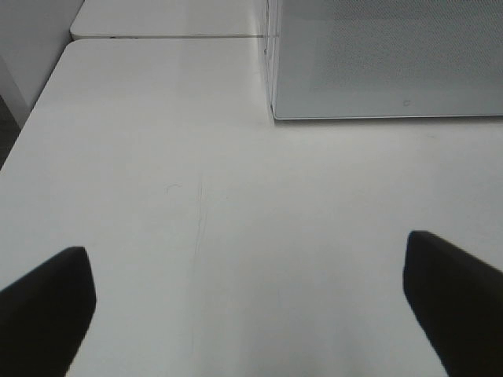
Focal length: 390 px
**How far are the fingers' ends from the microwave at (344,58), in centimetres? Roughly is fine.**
39 centimetres.

